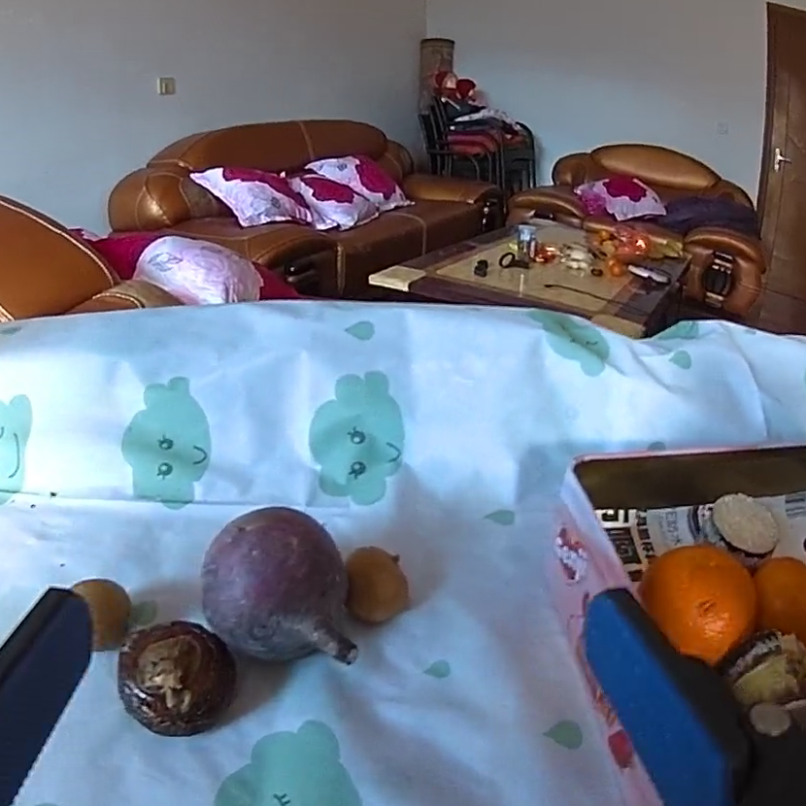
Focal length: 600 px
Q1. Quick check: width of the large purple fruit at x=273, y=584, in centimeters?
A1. 4.7

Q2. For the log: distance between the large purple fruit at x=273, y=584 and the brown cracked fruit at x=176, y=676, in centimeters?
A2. 4.1

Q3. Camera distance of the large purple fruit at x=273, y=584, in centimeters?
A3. 17.1

